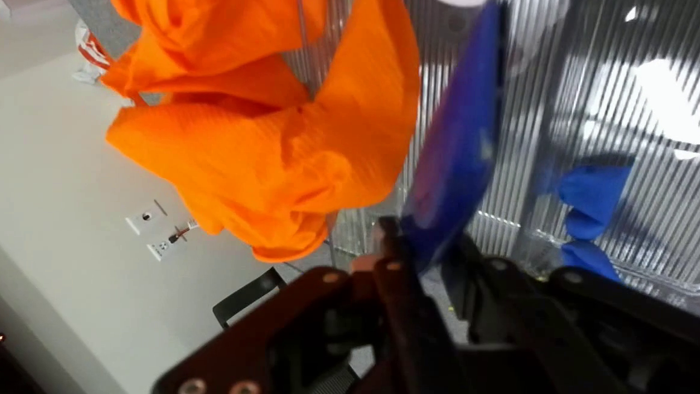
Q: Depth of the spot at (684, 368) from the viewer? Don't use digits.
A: four inches
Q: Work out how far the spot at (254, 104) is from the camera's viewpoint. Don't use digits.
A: seven inches
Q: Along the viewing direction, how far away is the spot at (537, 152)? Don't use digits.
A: nine inches
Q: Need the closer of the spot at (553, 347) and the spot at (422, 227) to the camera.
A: the spot at (553, 347)
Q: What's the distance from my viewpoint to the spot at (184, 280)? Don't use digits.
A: seventy-five inches
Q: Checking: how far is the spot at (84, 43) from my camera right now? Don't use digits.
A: seventy inches
